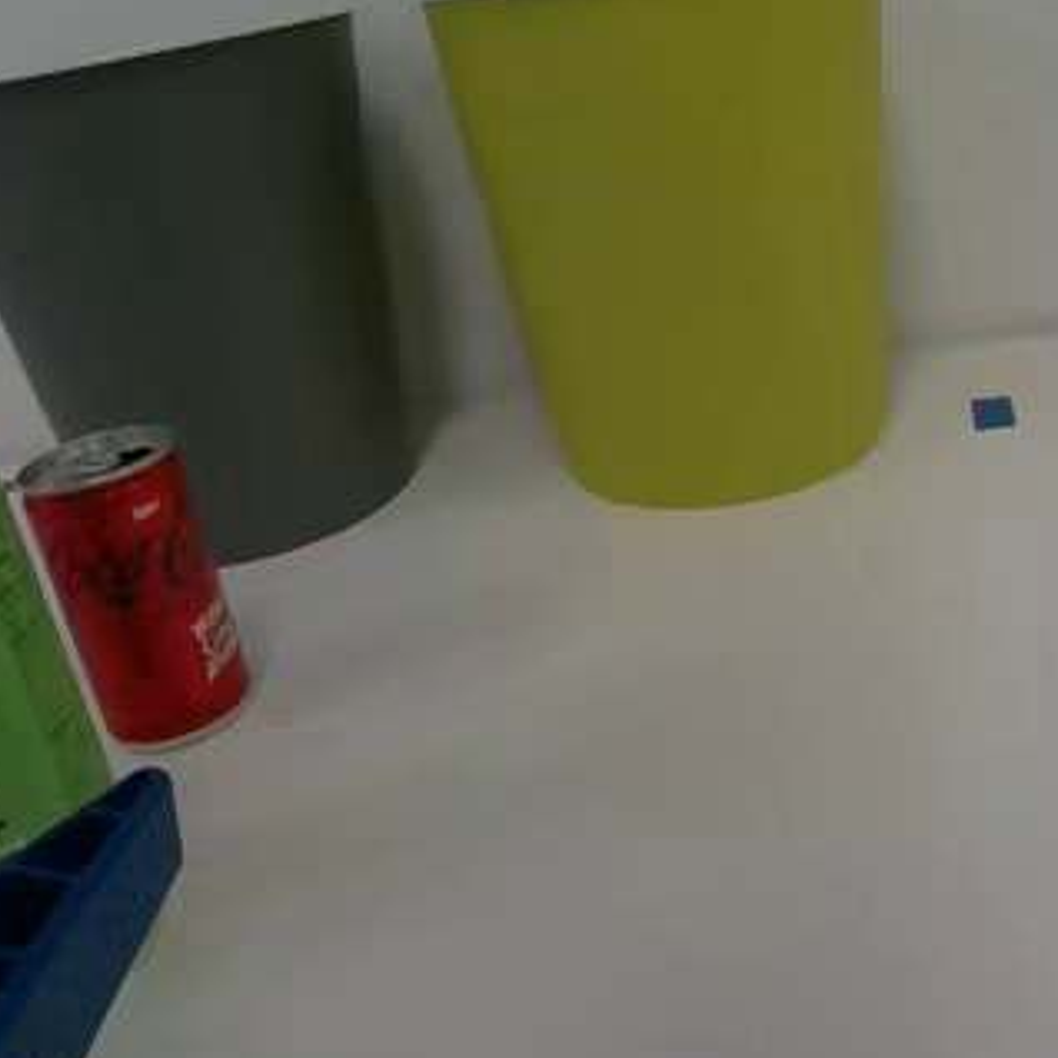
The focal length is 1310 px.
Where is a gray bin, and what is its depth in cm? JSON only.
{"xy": [217, 247], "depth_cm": 54.4}
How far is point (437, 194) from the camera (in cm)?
70.6
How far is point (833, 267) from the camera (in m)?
0.55
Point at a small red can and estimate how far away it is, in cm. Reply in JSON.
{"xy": [118, 533], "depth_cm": 42.8}
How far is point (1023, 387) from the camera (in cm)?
64.6
